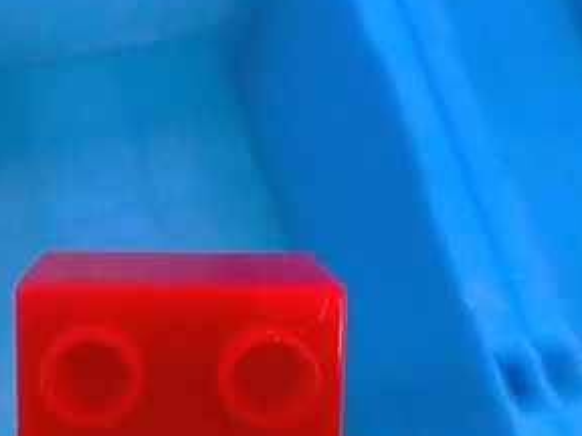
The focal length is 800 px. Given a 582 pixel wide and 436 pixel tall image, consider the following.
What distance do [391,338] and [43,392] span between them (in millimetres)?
165

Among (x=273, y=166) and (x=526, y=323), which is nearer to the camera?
(x=526, y=323)

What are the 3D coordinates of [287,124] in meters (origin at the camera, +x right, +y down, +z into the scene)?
(-0.002, -0.031, 0.263)

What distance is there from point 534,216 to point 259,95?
4.66 inches

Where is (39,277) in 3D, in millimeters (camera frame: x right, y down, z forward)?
(-22, 5, 67)

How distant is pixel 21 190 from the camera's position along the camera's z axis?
27.3 cm

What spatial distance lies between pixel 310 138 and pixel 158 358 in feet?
0.611

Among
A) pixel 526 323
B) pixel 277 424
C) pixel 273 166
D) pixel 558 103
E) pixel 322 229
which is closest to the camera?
pixel 277 424

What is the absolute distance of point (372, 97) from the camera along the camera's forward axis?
204mm

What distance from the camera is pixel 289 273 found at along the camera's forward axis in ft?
0.242

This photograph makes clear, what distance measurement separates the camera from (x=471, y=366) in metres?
0.185

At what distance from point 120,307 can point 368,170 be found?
0.155 meters

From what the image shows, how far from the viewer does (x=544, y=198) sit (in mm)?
325

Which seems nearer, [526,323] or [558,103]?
[526,323]

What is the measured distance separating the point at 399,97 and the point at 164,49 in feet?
0.446

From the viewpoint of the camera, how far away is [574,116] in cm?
34.1

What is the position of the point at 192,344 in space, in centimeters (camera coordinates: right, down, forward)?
(-0.8, 1.1, 6.7)

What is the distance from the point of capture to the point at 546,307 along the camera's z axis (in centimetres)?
18.6

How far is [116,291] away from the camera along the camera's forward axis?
0.065 meters

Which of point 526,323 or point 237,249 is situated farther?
point 237,249

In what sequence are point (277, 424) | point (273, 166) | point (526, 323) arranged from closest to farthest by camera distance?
point (277, 424) < point (526, 323) < point (273, 166)

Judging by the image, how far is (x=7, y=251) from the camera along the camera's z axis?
26.6 cm

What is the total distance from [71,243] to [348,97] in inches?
4.53
